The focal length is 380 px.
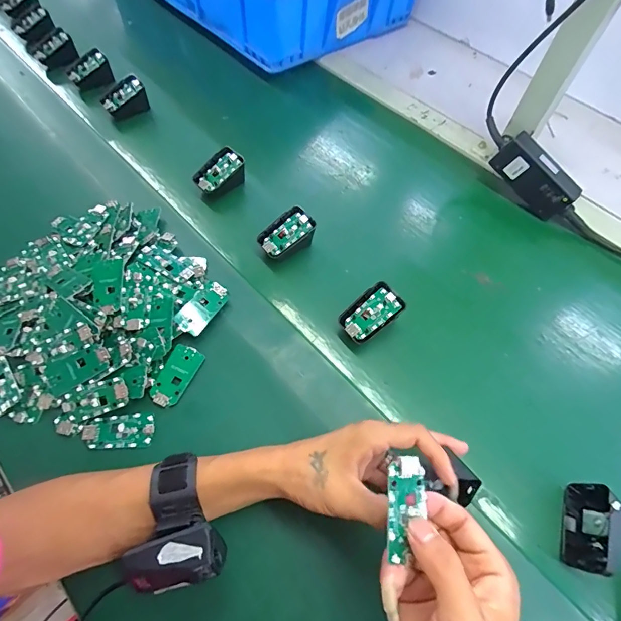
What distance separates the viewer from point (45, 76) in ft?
2.256

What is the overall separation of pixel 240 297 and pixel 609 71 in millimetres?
970

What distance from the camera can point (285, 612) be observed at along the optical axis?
30.2 centimetres

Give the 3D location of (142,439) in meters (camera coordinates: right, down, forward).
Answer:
(-0.161, 0.124, 0.365)

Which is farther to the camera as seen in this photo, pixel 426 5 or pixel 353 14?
pixel 426 5

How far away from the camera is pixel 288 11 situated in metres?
0.604

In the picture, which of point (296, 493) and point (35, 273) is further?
point (35, 273)

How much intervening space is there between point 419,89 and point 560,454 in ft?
2.170

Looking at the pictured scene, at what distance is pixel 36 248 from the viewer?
0.457 m

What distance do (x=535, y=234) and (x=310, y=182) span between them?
0.334 m

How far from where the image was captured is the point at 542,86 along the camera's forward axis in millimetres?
477

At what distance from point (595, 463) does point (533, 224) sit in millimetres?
331

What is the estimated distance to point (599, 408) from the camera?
0.406 m

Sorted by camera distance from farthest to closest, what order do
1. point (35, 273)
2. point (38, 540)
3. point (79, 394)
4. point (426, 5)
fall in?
point (426, 5), point (35, 273), point (79, 394), point (38, 540)

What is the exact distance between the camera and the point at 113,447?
362 millimetres

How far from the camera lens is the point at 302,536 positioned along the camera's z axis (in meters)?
0.321

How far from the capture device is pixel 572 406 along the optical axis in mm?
413

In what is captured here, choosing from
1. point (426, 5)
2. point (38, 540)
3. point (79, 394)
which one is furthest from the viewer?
point (426, 5)

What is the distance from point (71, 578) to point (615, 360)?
57.1 centimetres

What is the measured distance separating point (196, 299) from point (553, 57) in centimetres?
50.5

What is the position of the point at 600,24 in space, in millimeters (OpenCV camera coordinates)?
(313, -308, 411)

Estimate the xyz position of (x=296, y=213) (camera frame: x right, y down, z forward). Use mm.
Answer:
(-18, -121, 474)

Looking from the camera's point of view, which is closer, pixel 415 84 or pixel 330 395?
pixel 330 395
